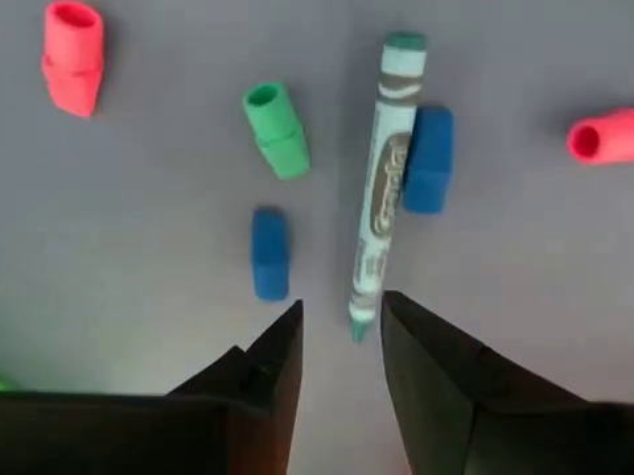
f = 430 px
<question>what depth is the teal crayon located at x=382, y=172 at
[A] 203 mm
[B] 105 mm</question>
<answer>[B]</answer>
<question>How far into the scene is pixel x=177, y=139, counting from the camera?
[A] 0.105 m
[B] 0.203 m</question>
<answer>[A]</answer>
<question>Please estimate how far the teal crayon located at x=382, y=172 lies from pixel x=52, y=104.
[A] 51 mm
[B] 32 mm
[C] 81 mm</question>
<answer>[C]</answer>
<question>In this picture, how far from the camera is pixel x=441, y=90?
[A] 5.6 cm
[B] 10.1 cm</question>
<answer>[B]</answer>
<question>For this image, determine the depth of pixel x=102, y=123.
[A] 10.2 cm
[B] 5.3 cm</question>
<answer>[A]</answer>
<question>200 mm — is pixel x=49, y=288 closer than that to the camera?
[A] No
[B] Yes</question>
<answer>[B]</answer>
